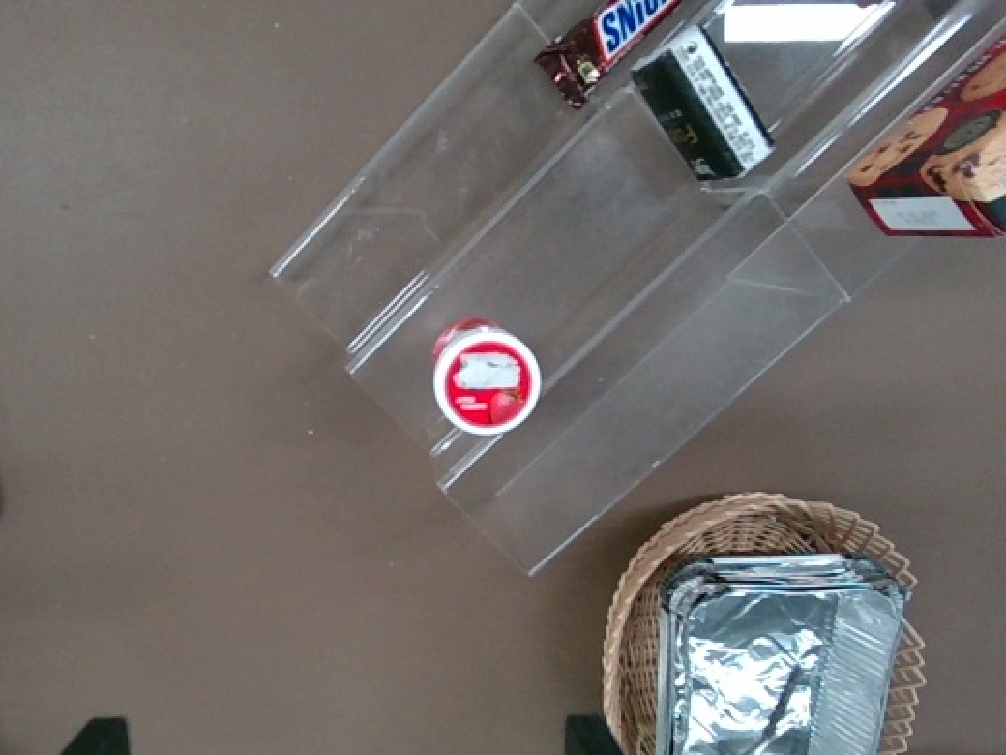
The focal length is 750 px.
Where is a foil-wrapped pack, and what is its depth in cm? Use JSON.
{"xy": [778, 643], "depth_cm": 55.8}
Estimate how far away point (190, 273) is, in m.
0.535
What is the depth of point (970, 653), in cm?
62.1
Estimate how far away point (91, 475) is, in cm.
58.0
